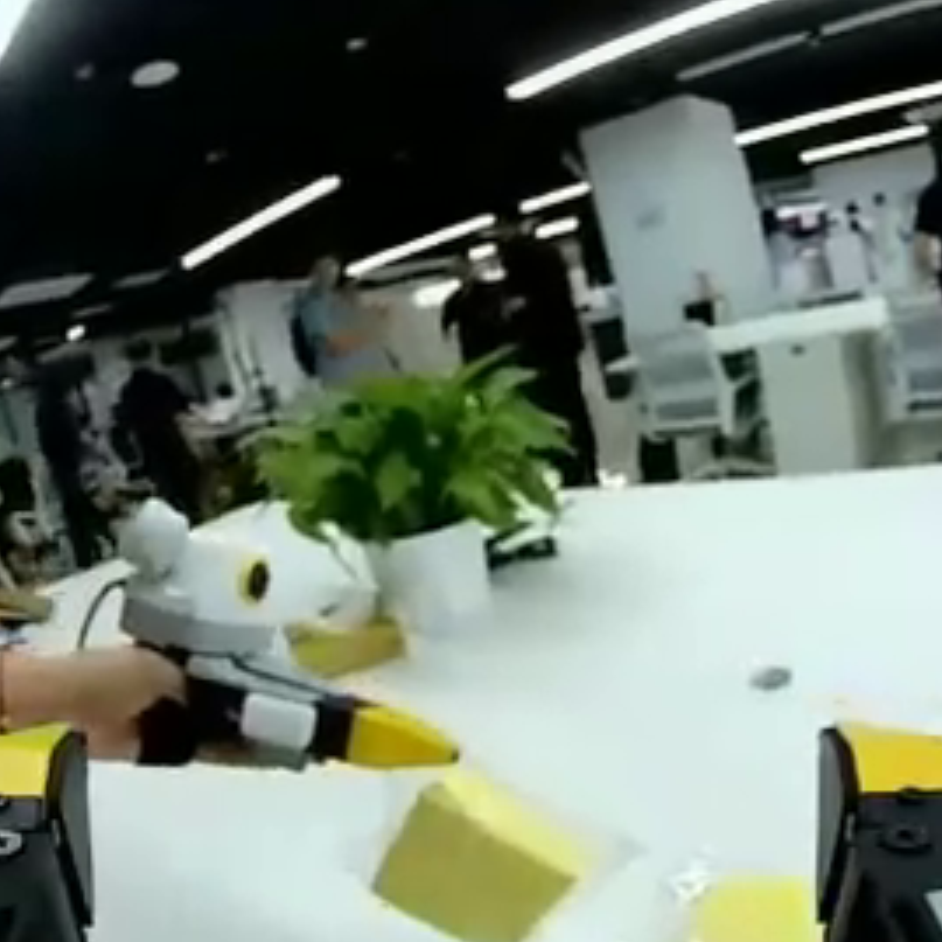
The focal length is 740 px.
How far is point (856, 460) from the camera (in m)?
2.946
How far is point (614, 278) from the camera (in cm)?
575.3
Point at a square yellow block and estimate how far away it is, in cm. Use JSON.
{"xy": [481, 863], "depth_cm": 29.4}
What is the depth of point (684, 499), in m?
1.146
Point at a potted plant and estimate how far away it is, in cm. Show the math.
Location: (425, 463)
Edges: (357, 540), (511, 368)
Span in pixels = √((511 − 357)² + (540 − 368)²) = 231 px
True span ≈ 28.1 cm
Distance from the camera = focal length × true span / span in pixels = 740 × 28.1 / 231 = 90.0 cm
